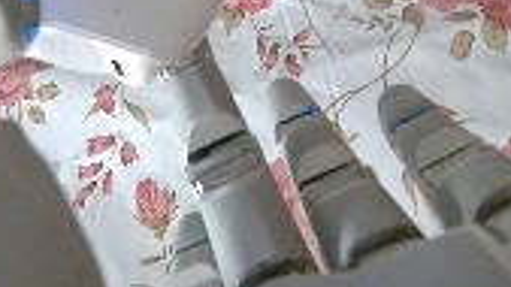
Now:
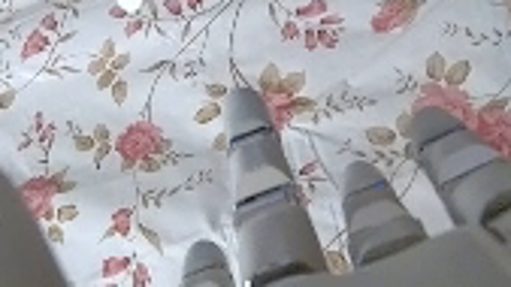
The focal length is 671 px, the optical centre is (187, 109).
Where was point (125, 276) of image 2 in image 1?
[111, 154]
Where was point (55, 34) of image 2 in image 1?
out of view
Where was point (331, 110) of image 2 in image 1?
out of view
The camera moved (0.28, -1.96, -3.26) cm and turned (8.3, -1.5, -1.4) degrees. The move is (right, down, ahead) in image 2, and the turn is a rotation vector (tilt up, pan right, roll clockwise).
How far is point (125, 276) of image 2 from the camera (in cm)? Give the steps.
In image 1: (111, 154)
Lens distortion: small, but non-square pixels can throw off triangulation
Depth ≈ 59.6 cm
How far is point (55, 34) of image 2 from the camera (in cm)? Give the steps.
In image 1: out of view, so can't triangulate
Depth ≈ 76.0 cm
